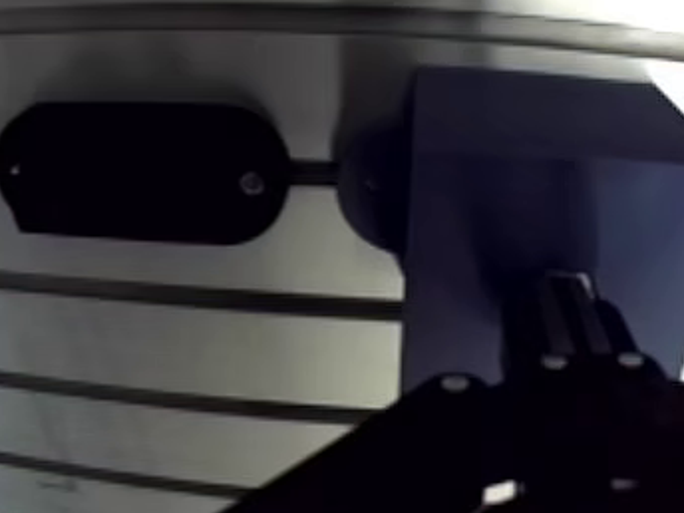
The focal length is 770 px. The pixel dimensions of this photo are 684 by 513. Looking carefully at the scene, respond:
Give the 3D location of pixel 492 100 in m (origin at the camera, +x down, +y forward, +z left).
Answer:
(-0.040, 0.192, -0.038)

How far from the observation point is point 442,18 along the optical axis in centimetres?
21.9

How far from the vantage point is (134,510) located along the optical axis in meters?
0.334

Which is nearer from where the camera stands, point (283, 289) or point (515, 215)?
point (515, 215)

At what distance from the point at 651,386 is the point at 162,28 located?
0.177 metres

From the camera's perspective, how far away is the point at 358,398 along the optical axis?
0.940 ft

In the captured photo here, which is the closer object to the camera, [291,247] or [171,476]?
[291,247]

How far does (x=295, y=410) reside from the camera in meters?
0.298

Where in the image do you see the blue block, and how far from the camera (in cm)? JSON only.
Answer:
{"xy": [557, 181], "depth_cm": 16.2}

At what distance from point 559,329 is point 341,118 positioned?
0.366 ft

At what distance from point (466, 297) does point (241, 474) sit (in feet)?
0.575

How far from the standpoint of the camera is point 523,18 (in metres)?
0.217

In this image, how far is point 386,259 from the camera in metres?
0.255

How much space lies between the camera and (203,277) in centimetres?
26.6

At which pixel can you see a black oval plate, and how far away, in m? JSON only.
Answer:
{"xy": [140, 171], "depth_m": 0.237}

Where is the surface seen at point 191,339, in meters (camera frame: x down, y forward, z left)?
(0.031, 0.281, 0.056)

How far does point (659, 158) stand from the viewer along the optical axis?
6.31 inches

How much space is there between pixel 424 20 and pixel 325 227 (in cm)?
7.5

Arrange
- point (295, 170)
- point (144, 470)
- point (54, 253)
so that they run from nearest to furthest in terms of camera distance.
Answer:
point (295, 170) < point (54, 253) < point (144, 470)
